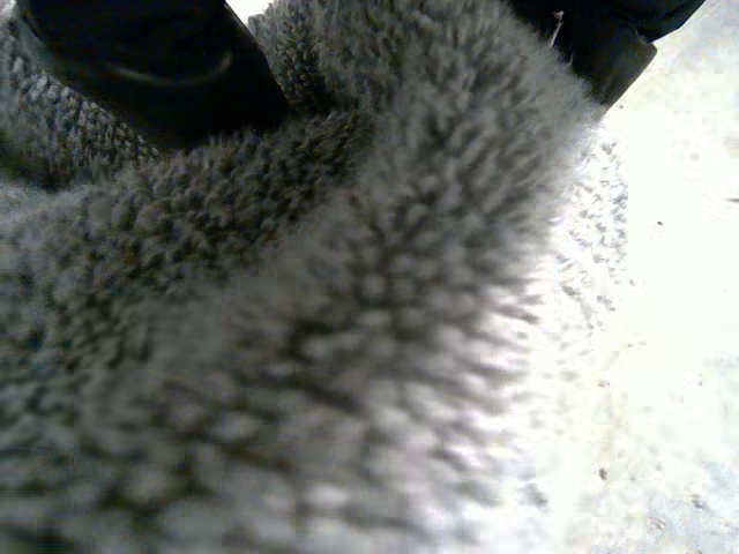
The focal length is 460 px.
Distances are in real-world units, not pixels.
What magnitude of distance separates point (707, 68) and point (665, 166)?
29.8 cm

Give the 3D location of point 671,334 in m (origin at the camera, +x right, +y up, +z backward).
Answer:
(0.420, -0.084, -0.619)

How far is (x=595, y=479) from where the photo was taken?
539 millimetres

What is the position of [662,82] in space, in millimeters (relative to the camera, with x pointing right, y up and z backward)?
(580, 373, -880)

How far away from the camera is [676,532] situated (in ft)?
1.669

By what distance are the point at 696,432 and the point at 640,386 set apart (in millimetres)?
77

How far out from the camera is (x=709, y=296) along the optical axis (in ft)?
2.111

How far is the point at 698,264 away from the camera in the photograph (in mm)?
672

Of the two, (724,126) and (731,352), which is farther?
(724,126)

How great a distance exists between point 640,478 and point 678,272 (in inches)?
12.14

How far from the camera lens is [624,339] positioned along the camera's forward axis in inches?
24.40

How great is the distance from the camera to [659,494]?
52.8 cm

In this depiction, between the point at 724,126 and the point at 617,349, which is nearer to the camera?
the point at 617,349

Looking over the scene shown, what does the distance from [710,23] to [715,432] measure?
0.882 m

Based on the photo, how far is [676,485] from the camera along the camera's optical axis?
1.735 feet

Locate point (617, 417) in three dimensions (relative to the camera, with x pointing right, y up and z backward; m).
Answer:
(0.319, -0.182, -0.571)

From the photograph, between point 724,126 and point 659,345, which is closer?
point 659,345

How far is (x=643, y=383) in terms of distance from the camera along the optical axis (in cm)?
58.7

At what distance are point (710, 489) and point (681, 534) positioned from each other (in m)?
0.064

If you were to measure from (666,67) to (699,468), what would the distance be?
765 millimetres

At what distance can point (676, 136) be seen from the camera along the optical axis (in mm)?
807
